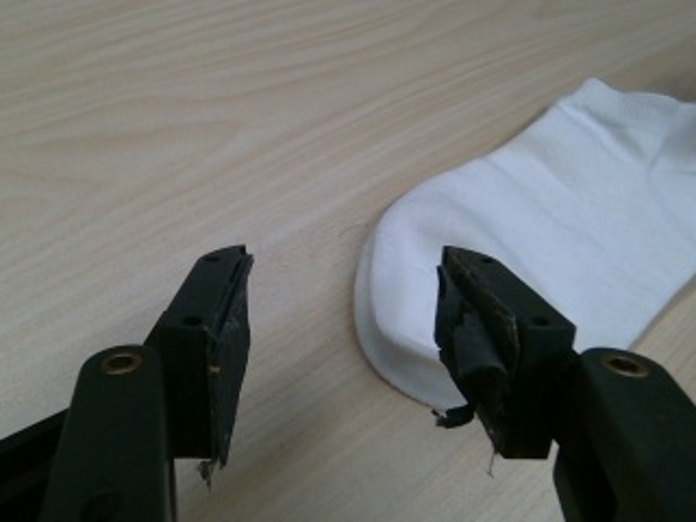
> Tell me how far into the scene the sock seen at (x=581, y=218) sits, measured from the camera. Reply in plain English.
Depth: 19.1cm.
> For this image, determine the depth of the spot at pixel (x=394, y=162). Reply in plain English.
Estimated at 18.8cm.
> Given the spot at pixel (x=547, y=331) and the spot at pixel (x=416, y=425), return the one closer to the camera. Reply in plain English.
The spot at pixel (x=547, y=331), by the look of it.
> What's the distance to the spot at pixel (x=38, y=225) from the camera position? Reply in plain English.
Estimated at 13.5cm.
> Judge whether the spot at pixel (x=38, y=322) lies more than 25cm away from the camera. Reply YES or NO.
NO
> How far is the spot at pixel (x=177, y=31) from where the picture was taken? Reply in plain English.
The spot at pixel (x=177, y=31) sits about 19.6cm away.
